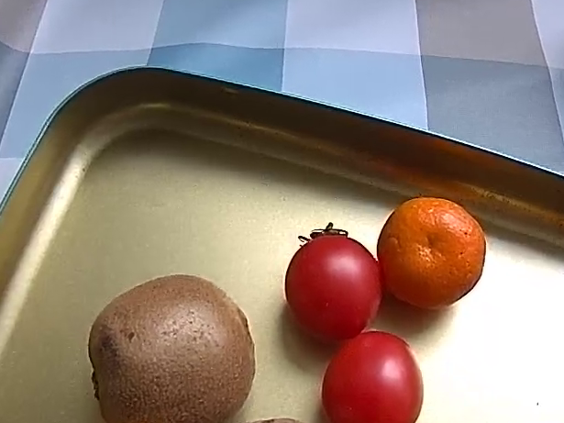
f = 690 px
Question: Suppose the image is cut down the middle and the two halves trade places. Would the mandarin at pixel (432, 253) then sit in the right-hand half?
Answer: no

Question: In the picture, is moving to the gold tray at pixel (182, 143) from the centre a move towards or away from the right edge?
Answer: away from

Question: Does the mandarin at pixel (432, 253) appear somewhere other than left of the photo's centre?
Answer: yes

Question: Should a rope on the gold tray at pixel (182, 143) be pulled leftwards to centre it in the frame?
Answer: no

